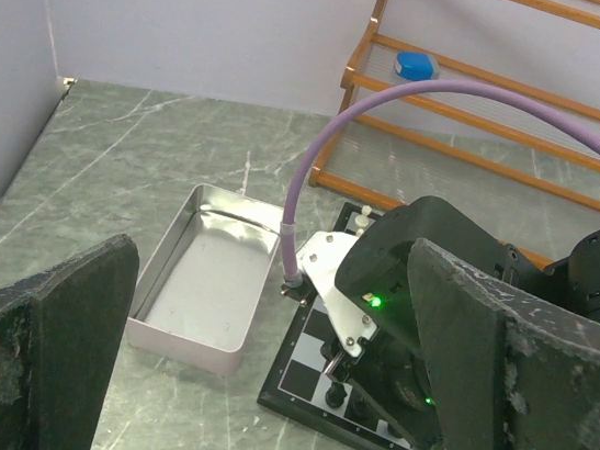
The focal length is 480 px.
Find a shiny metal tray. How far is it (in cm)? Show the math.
Location: (204, 274)
Edge pixels: (150, 257), (260, 295)
Span in the image = √((260 − 150)² + (295 − 257)²) = 116 px
Actual span ≈ 12.5 cm
Distance from the camera = focal length × actual span ÷ span in the image = 480 × 12.5 ÷ 116 = 51.7 cm
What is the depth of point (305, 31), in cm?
69.0
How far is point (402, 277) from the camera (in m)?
0.223
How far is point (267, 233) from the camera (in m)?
0.578
